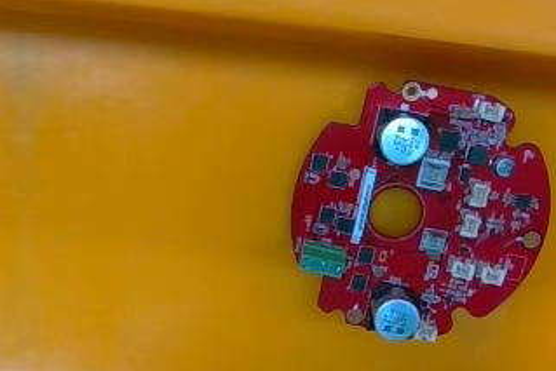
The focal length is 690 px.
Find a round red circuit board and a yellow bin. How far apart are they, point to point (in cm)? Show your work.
Round red circuit board: pixel (420, 208), depth ≈ 24.6 cm
Yellow bin: pixel (93, 272), depth ≈ 25.6 cm
Offset across the image ≈ 12.2 cm
Depth offset = 25.6 − 24.6 = 1.0 cm
Total distance = √(offset across the image² + depth offset²) = √(12.2² + 1.0²) = 12.2 cm
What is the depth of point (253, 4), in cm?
16.7
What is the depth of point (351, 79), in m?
0.24
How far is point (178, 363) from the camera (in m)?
0.27
